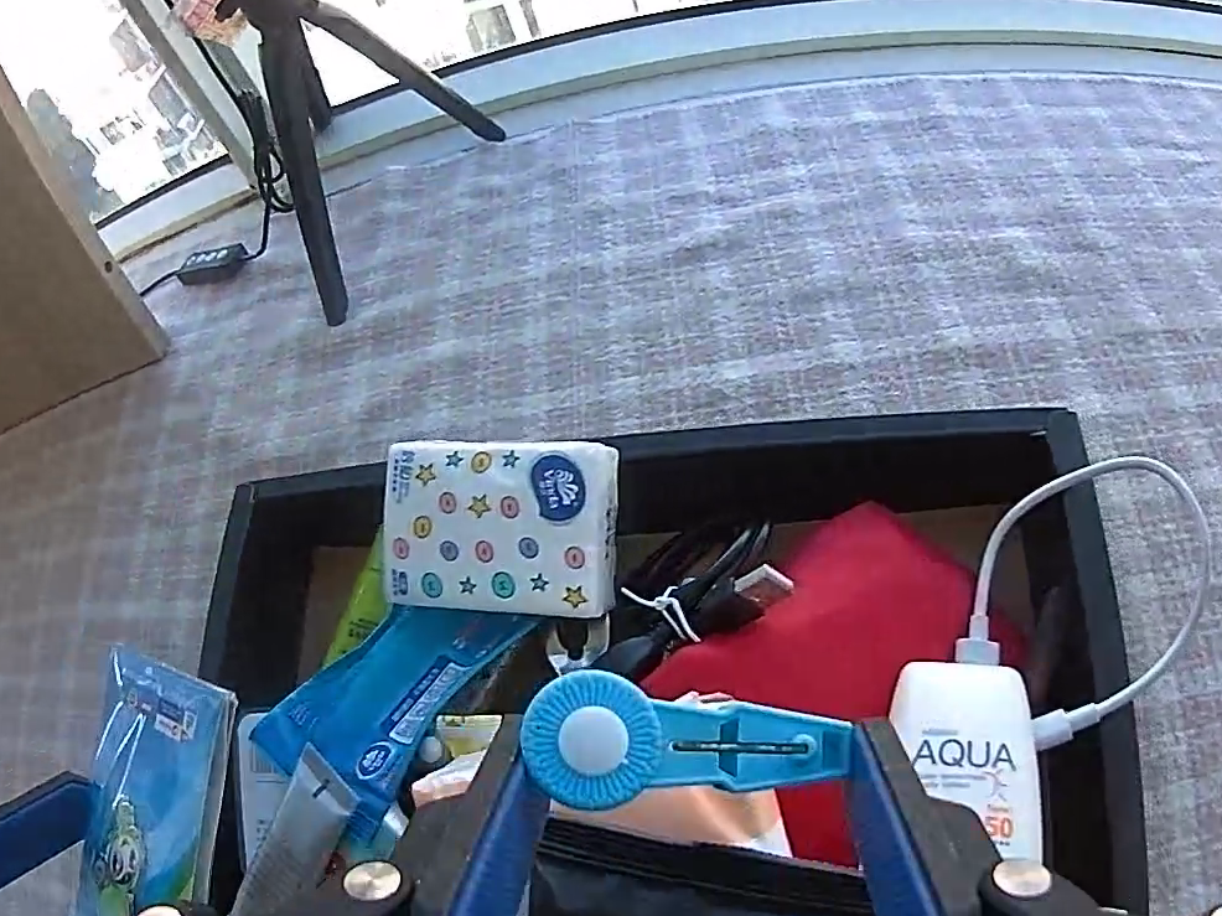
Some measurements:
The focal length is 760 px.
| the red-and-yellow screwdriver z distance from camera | Not in view. |
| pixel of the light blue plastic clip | <682, 740> |
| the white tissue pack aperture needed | 0.049 metres. |
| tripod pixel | <285, 68> |
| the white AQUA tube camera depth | 0.164 metres. |
